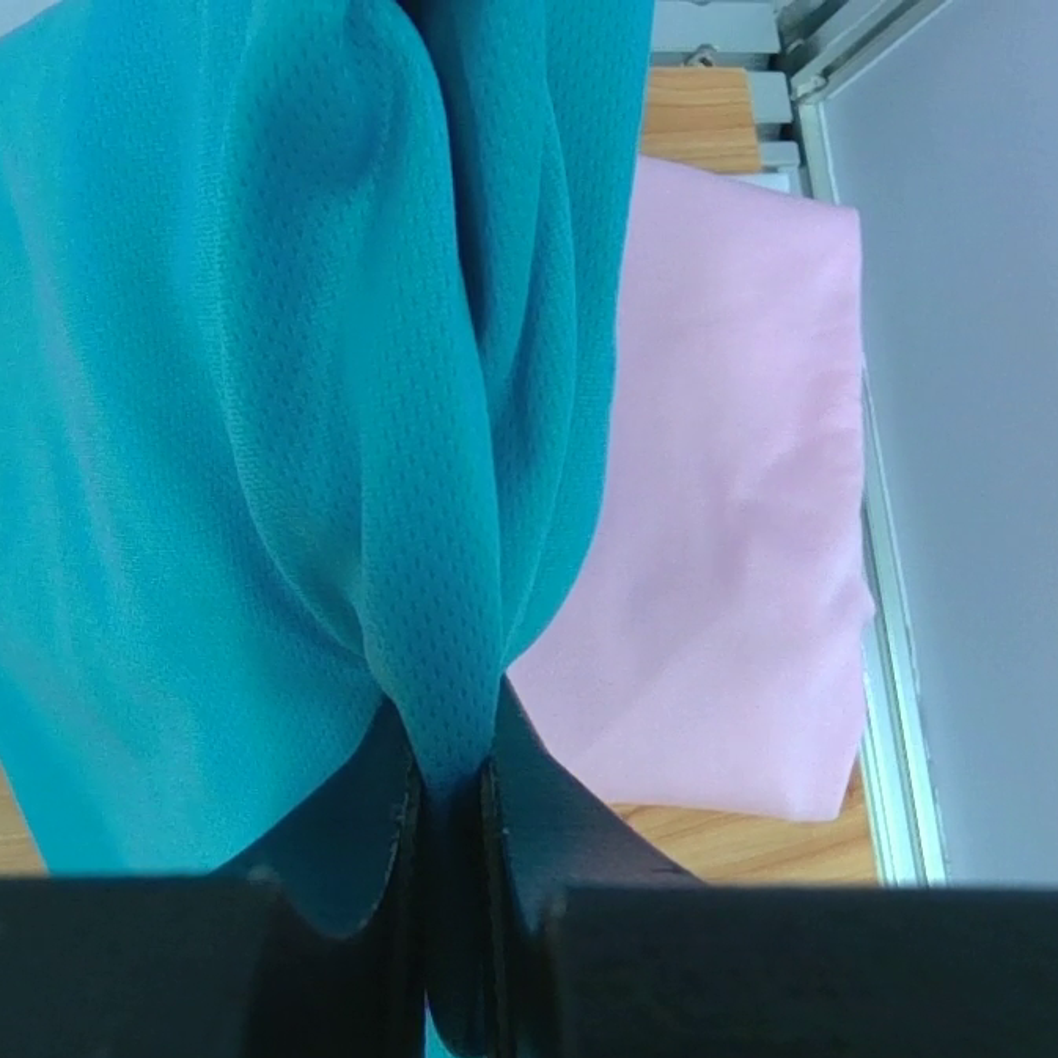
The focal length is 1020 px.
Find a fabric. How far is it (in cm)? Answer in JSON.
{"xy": [690, 670], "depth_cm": 29.7}
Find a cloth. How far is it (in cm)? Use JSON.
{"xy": [187, 359], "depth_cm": 14.2}
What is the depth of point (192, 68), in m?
0.13
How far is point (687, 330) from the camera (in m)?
0.31
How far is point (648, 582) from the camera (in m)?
0.30
